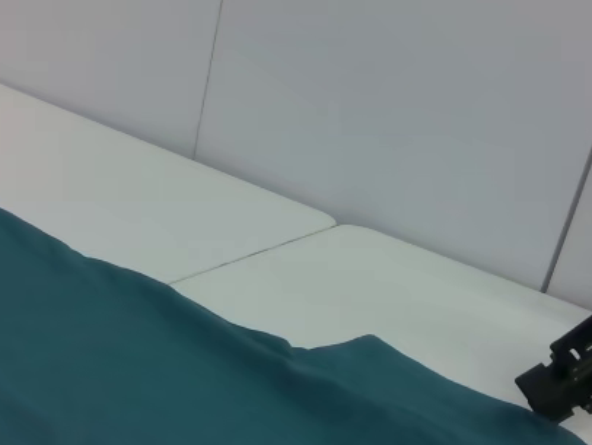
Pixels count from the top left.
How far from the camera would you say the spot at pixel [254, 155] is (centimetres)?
It's 92.5 centimetres away.
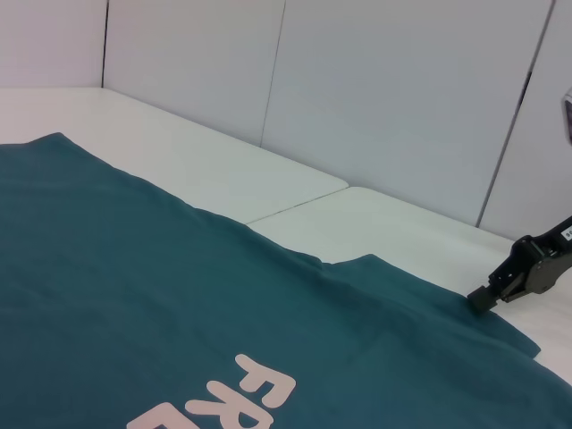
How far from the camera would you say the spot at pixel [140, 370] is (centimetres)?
It's 35.3 centimetres away.
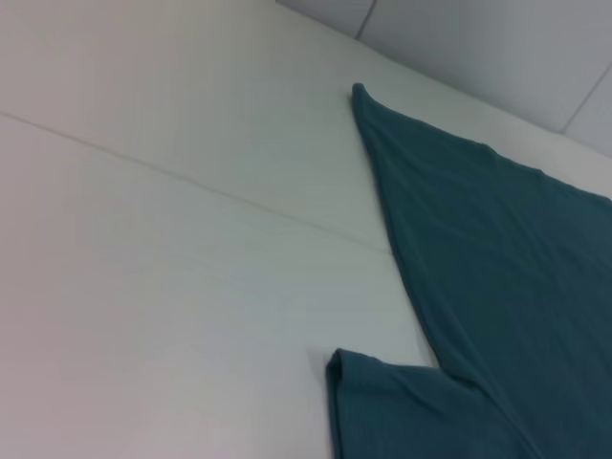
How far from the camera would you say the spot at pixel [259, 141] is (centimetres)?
It's 45.7 centimetres away.
